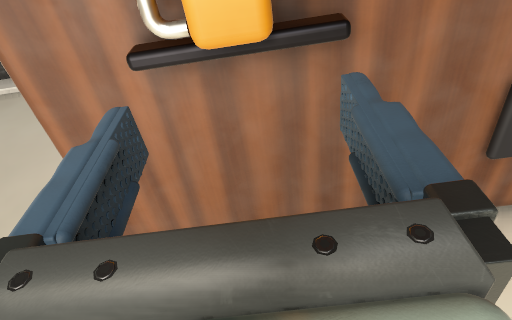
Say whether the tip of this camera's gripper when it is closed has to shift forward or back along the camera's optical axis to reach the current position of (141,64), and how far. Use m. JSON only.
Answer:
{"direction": "forward", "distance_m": 0.077}

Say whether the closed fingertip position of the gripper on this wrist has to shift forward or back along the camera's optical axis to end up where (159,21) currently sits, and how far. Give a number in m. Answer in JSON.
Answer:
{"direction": "forward", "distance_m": 0.055}

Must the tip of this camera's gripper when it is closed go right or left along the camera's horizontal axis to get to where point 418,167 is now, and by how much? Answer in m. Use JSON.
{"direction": "right", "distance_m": 0.052}

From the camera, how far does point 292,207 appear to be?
0.375 meters

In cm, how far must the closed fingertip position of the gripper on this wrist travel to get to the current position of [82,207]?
7.8

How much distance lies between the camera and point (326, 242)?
0.201 ft

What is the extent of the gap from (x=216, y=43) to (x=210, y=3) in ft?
0.075

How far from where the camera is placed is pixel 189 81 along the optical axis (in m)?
0.276

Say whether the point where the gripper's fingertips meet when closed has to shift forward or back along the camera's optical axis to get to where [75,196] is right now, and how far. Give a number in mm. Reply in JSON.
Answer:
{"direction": "back", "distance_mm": 52}

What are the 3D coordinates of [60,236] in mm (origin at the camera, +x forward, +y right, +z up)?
(89, -54, -21)

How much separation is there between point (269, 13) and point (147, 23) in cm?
7.8

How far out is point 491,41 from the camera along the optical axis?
264mm

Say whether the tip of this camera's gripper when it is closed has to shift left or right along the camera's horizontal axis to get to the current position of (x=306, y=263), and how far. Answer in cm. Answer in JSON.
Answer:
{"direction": "right", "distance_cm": 1.8}

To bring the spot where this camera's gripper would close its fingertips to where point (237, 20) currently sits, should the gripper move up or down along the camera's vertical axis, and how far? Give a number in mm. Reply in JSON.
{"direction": "up", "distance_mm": 61}

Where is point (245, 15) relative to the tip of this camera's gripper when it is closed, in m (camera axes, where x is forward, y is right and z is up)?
(0.034, 0.002, 0.063)

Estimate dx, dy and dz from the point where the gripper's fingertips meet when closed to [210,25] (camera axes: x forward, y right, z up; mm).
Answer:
(37, -18, 58)

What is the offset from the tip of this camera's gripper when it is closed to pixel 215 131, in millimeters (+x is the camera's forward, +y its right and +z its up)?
(155, -30, 7)

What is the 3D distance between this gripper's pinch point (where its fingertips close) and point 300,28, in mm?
105

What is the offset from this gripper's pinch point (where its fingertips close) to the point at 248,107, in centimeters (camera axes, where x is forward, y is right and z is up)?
(14.1, 0.2, 2.7)

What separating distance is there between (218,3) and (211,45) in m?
0.025
